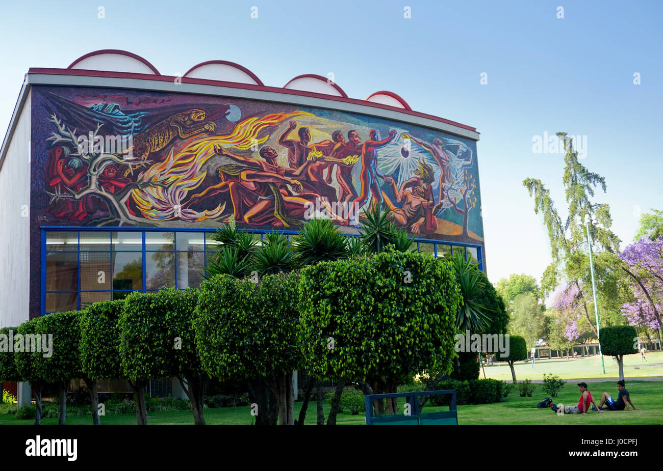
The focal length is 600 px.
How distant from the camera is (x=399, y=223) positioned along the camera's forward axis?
40969 millimetres

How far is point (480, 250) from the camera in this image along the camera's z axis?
1833 inches

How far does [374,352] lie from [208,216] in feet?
76.6

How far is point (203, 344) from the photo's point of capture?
18.2 meters

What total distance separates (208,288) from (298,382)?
22704 mm

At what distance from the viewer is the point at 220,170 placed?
36.7 m

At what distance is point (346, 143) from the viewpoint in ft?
132

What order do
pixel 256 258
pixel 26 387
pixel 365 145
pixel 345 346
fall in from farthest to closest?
pixel 365 145
pixel 26 387
pixel 256 258
pixel 345 346

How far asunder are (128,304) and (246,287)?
5.05 m

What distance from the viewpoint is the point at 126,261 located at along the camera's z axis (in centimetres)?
3544

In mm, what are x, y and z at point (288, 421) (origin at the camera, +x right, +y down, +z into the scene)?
(-1342, 5814, 18750)

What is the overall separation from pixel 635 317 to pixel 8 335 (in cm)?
4446

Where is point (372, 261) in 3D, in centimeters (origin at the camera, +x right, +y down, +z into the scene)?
(109, 70, 1612)

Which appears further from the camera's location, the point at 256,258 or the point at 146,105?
the point at 146,105

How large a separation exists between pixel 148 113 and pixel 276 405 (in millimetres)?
21984

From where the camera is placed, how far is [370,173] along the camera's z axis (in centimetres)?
4062

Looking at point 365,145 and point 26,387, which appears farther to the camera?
point 365,145

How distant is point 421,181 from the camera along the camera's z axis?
140 ft

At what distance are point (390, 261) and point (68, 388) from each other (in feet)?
89.4

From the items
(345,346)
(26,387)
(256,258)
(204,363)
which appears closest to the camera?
(345,346)

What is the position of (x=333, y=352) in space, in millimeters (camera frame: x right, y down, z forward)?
(59, 3004, 15484)

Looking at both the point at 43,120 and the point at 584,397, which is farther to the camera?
the point at 43,120

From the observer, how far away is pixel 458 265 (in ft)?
69.0
